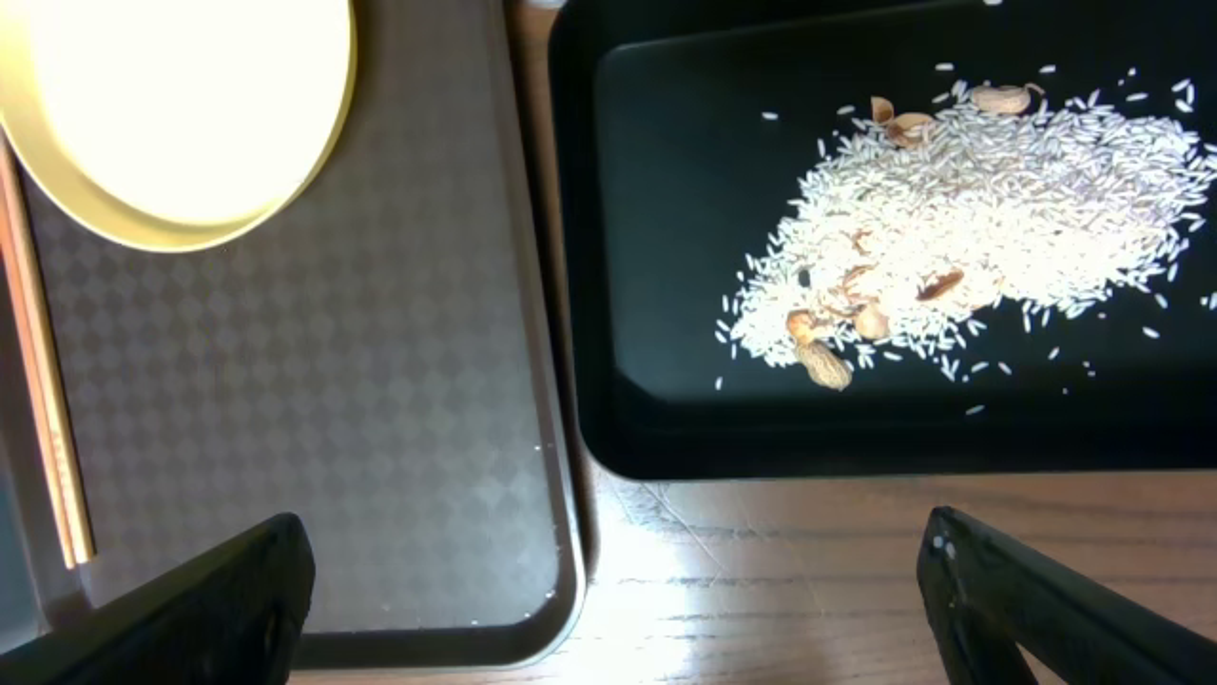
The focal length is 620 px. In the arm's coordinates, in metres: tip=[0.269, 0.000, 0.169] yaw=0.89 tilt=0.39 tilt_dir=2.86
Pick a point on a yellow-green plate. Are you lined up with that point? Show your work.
Yellow-green plate: pixel (175, 97)
Where the gripper would land: (668, 390)
Gap right in the image ≈ -0.236 m
Gap up in the image ≈ 0.134 m
Image right, in the arm's axes = (cos(yaw), sin(yaw)) = (cos(0.89), sin(0.89)) = (0.629, 0.777)
Image up, in the arm's axes = (-sin(yaw), cos(yaw)) = (-0.777, 0.629)
Move = gap right × image right + gap up × image up = -0.236 × (0.629, 0.777) + 0.134 × (-0.777, 0.629) = (-0.253, -0.099) m
Goal = tip + move = (0.269, 0.000) + (-0.253, -0.099) = (0.016, -0.099) m
Distance to move = √((-0.253)² + (-0.099)²) = 0.272 m
Lined up (within 0.02 m)? 0.272 ≥ 0.02, so no
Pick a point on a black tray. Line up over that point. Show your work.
Black tray: pixel (670, 67)
Where the gripper would land: (668, 390)
Gap right in the image ≈ -0.001 m
Gap up in the image ≈ 0.136 m
Image right, in the arm's axes = (cos(yaw), sin(yaw)) = (cos(0.89), sin(0.89)) = (0.629, 0.777)
Image up, in the arm's axes = (-sin(yaw), cos(yaw)) = (-0.777, 0.629)
Move = gap right × image right + gap up × image up = -0.001 × (0.629, 0.777) + 0.136 × (-0.777, 0.629) = (-0.106, 0.085) m
Goal = tip + move = (0.269, 0.000) + (-0.106, 0.085) = (0.163, 0.085) m
Distance to move = √((-0.106)² + 0.085²) = 0.136 m
Already lined up (within 0.02 m)? 0.136 ≥ 0.02, so no
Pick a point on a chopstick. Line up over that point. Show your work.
Chopstick: pixel (40, 362)
Where the gripper would land: (668, 390)
Gap right in the image ≈ -0.327 m
Gap up in the image ≈ 0.004 m
Image right, in the arm's axes = (cos(yaw), sin(yaw)) = (cos(0.89), sin(0.89)) = (0.629, 0.777)
Image up, in the arm's axes = (-sin(yaw), cos(yaw)) = (-0.777, 0.629)
Move = gap right × image right + gap up × image up = -0.327 × (0.629, 0.777) + 0.004 × (-0.777, 0.629) = (-0.209, -0.252) m
Goal = tip + move = (0.269, 0.000) + (-0.209, -0.252) = (0.060, -0.252) m
Distance to move = √((-0.209)² + (-0.252)²) = 0.327 m
Already lined up (within 0.02 m)? 0.327 ≥ 0.02, so no
